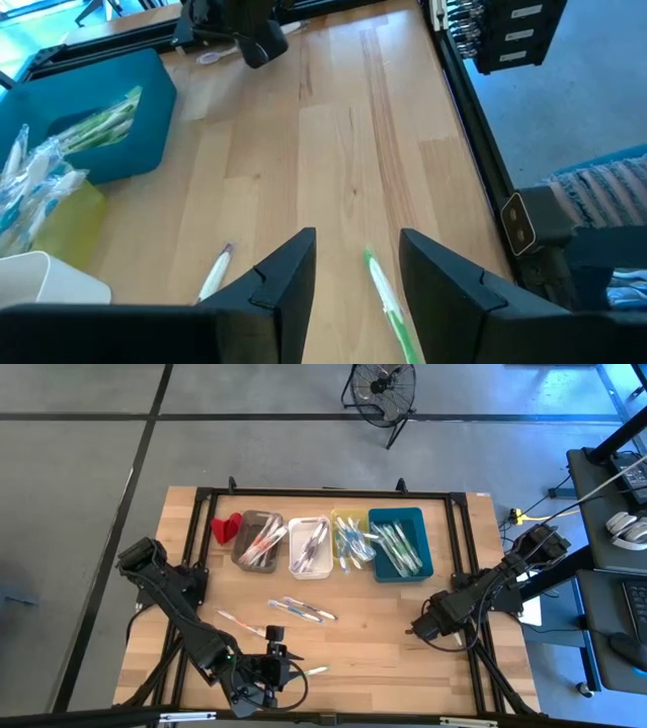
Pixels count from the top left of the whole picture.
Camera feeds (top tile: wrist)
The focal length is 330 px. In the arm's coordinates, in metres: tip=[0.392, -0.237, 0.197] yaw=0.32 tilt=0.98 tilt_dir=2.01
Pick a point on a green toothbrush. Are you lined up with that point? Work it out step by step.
Green toothbrush: at (389, 302)
Spot straight below the gripper: (383, 346)
Gap right in the image: about 0.009 m
Gap up in the image: about 0.033 m
Image right, in the arm's axes = (cos(yaw), sin(yaw)) = (cos(0.32), sin(0.32)) = (0.949, 0.315)
Image up, in the arm's axes = (-sin(yaw), cos(yaw)) = (-0.315, 0.949)
Move = gap right * image right + gap up * image up = 0.009 * (0.949, 0.315) + 0.033 * (-0.315, 0.949) = (-0.002, 0.034) m
Target = tip + move = (0.392, -0.237) + (-0.002, 0.034) = (0.390, -0.203) m
Length of the move = sqrt((-0.002)^2 + 0.034^2) = 0.034 m
Lined up (within 0.02 m)? 0.034 >= 0.02, so no
